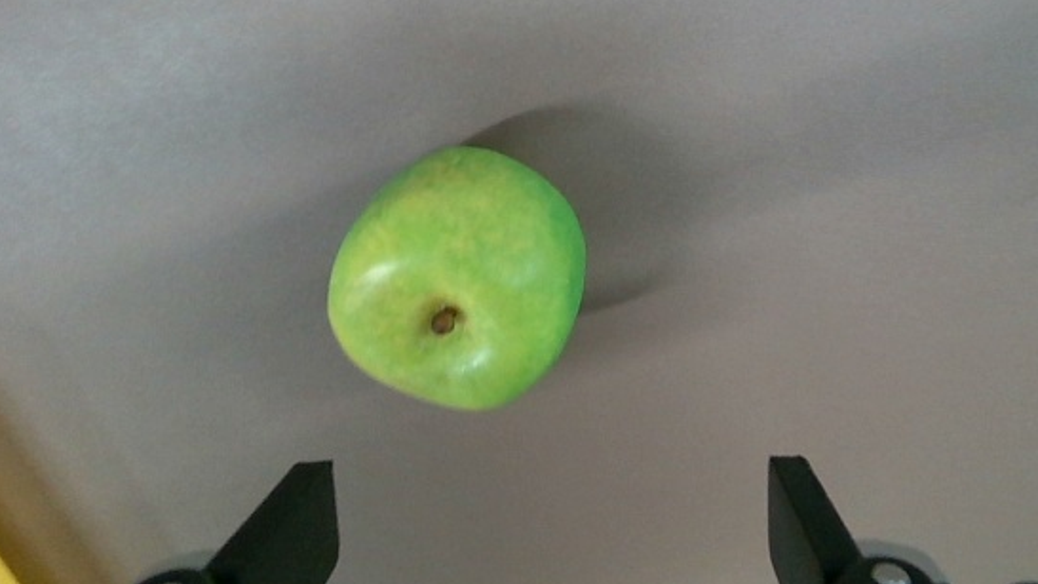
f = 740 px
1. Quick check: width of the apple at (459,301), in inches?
About 3 in, judging by the image.
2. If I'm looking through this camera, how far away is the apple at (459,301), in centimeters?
21 cm or so.
